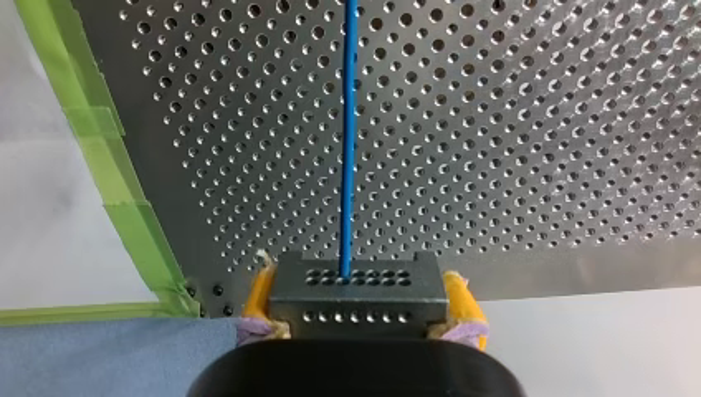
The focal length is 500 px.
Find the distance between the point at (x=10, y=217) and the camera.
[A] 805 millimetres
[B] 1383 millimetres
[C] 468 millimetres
C

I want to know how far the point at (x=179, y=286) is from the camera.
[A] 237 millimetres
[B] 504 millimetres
B

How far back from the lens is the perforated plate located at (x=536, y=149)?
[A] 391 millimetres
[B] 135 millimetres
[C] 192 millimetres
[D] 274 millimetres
A

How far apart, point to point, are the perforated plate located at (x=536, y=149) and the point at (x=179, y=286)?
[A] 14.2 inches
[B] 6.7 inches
A

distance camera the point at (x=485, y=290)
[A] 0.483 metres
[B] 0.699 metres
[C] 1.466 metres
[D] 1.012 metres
A

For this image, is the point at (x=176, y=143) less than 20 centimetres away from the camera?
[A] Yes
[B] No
B

